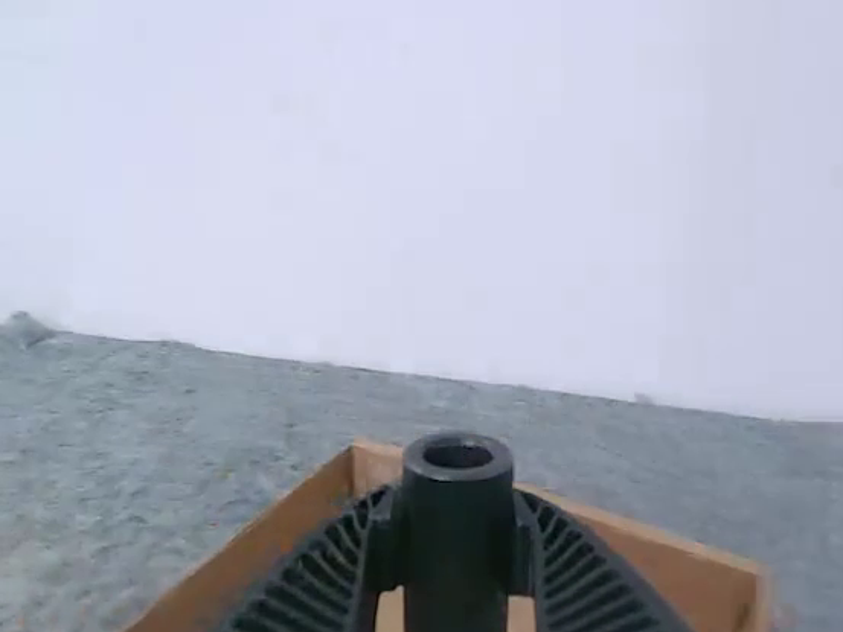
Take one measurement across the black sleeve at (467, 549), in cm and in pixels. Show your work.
Actual size ≈ 2.1 cm
Endpoints: (391, 549), (514, 549)
Apparent size = 514 − 391 = 123 px
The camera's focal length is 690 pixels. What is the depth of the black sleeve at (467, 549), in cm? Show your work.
Depth = focal length × actual size ÷ apparent size = 690 × 2.1 ÷ 123 = 11.8 cm
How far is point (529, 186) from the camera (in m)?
0.38
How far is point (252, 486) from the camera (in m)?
0.35
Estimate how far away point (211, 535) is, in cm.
31.8
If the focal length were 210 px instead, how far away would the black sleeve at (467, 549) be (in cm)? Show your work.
Depth = focal length × actual size ÷ apparent size = 210 × 2.1 ÷ 123 = 3.6 cm
